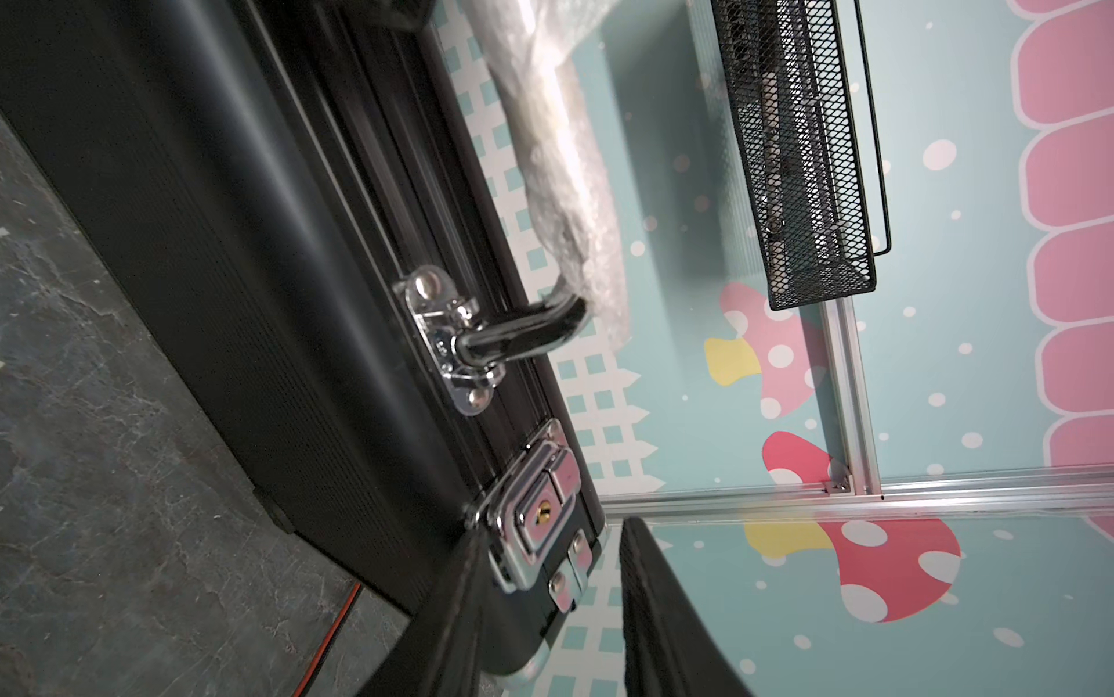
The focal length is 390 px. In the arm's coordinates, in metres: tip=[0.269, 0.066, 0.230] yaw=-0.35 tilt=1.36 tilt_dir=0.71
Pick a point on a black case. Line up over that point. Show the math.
Black case: pixel (241, 136)
Going straight down, the gripper lands at: (509, 561)
Offset right in the picture ~ -0.082 m
Offset up in the picture ~ 0.062 m
Picture right, in the arm's axes = (cos(yaw), sin(yaw)) = (cos(-0.35), sin(-0.35)) = (0.939, -0.343)
Picture up, in the arm's axes = (-sin(yaw), cos(yaw)) = (0.343, 0.939)
Move = offset right * picture right + offset up * picture up = -0.082 * (0.939, -0.343) + 0.062 * (0.343, 0.939) = (-0.056, 0.086) m
Goal = tip + move = (0.269, 0.066) + (-0.056, 0.086) = (0.213, 0.152) m
Distance to move = sqrt((-0.056)**2 + 0.086**2) = 0.103 m
Lined up already (within 0.02 m)? 0.103 >= 0.02, so no
